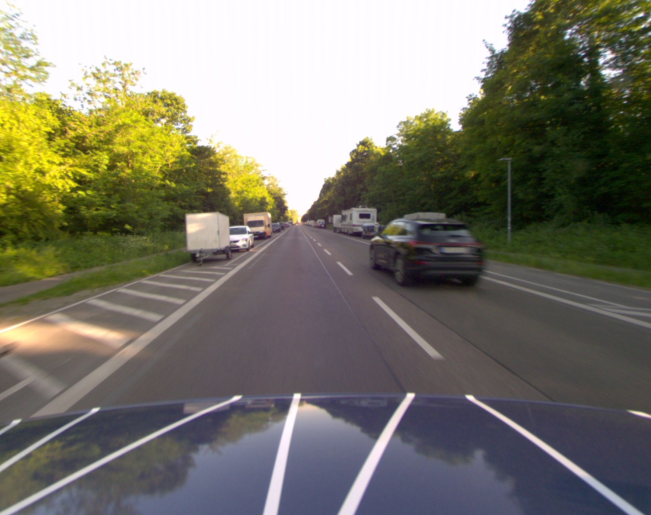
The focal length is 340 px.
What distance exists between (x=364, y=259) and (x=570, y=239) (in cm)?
1053

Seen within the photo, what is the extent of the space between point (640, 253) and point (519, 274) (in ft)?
36.3

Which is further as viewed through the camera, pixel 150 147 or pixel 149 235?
pixel 150 147

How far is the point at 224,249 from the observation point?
47.5 ft

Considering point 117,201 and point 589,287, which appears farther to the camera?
point 117,201

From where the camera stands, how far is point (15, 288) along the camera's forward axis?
31.9 feet

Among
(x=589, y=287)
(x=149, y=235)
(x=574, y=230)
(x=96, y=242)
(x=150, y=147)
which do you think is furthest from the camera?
(x=150, y=147)

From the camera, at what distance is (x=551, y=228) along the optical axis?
19867 millimetres

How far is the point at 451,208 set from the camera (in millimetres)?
35153

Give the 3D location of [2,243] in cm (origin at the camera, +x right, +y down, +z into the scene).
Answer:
(-1414, -59, 1350)

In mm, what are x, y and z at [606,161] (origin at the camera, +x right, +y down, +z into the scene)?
(16078, -5592, 20384)

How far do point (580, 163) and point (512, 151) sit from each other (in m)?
5.95

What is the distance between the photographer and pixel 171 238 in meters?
23.3

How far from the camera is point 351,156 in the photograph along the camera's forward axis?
224 ft

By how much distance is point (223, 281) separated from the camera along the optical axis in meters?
9.86

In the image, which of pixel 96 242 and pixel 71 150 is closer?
pixel 96 242

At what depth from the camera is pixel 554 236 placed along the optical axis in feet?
60.4

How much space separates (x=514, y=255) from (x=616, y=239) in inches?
552

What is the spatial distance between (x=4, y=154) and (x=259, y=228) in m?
20.3

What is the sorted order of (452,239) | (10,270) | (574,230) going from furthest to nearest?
(574,230)
(10,270)
(452,239)

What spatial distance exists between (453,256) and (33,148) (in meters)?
20.4

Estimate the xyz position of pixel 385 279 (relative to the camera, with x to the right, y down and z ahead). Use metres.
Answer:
(1.55, 0.55, 9.34)

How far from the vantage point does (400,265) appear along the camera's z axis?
303 inches
